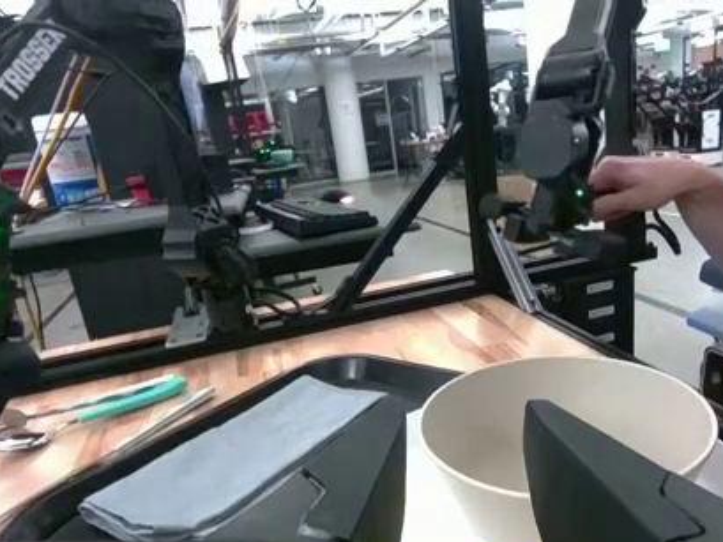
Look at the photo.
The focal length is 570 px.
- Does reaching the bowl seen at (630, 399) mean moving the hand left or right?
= right
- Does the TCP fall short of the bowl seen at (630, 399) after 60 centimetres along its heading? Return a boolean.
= False
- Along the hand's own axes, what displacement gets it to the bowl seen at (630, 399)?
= 13.5 centimetres right; 12.5 centimetres down; 25.0 centimetres forward
